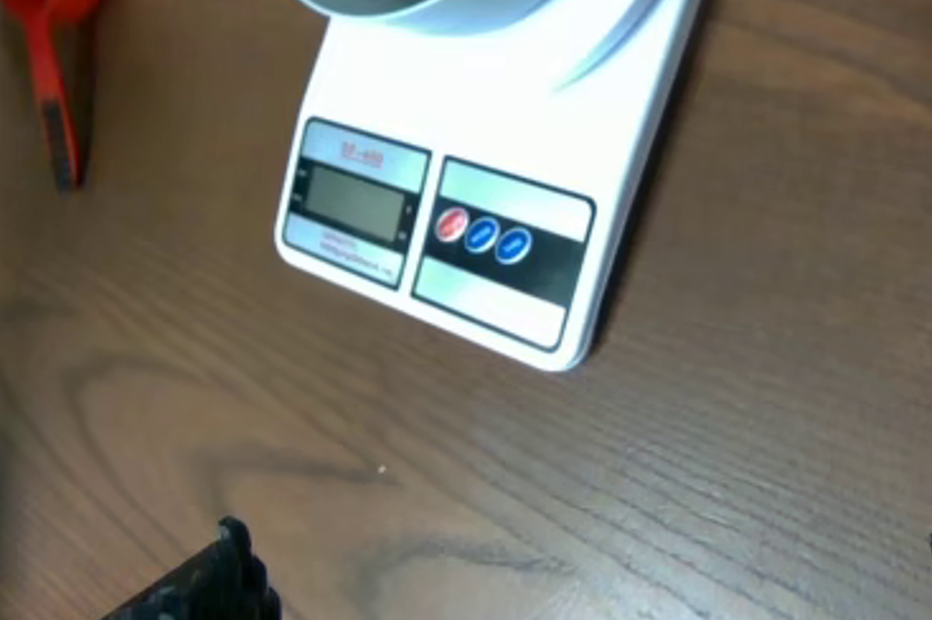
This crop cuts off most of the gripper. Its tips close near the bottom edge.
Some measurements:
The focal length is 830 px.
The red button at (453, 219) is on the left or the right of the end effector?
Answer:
My answer: left.
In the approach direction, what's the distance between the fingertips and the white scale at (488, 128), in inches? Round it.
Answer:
The white scale at (488, 128) is 9in ahead.
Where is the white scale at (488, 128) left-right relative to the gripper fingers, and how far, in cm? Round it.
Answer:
Probably 3cm left.
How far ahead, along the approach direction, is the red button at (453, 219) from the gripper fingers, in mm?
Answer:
216mm or so.
